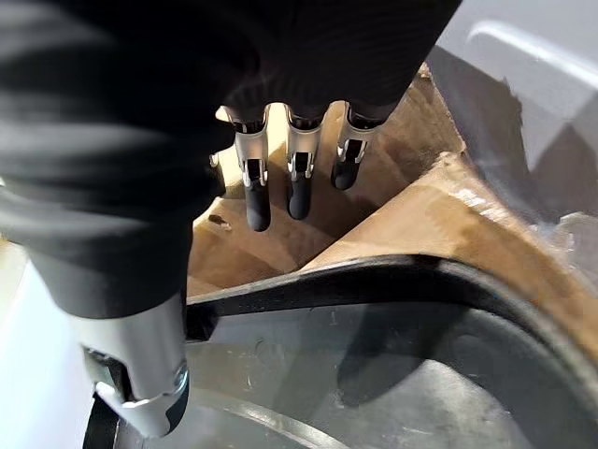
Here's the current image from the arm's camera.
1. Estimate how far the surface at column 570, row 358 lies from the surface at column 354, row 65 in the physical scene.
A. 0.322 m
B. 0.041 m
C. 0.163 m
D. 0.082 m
D.
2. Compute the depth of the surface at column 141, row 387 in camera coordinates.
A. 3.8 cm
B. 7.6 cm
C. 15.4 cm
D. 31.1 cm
B.
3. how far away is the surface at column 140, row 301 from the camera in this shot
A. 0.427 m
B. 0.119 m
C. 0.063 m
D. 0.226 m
C.
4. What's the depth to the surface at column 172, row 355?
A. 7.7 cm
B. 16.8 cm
A.
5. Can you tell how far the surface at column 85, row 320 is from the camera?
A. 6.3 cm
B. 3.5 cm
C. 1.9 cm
A.
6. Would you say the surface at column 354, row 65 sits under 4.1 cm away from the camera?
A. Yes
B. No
B.
